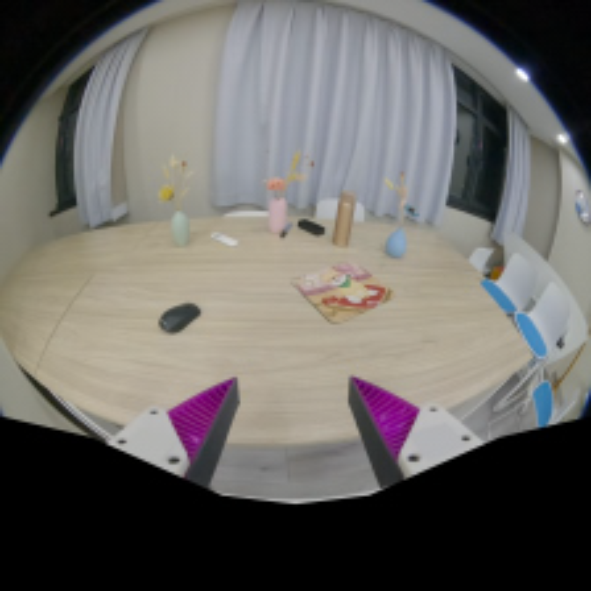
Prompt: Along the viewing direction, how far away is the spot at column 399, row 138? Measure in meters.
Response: The range from the camera to the spot at column 399, row 138 is 1.150m.

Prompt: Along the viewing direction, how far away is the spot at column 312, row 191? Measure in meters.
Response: The range from the camera to the spot at column 312, row 191 is 1.393m.

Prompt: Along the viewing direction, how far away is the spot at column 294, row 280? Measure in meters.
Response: The range from the camera to the spot at column 294, row 280 is 0.660m.

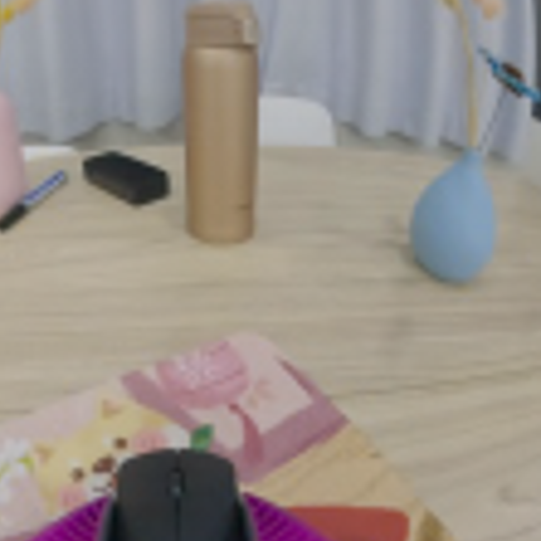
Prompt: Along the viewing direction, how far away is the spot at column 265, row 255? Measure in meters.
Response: The range from the camera to the spot at column 265, row 255 is 0.386m.

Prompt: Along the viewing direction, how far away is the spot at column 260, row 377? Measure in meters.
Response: The range from the camera to the spot at column 260, row 377 is 0.258m.

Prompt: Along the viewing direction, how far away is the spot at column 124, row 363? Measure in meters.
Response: The range from the camera to the spot at column 124, row 363 is 0.258m.

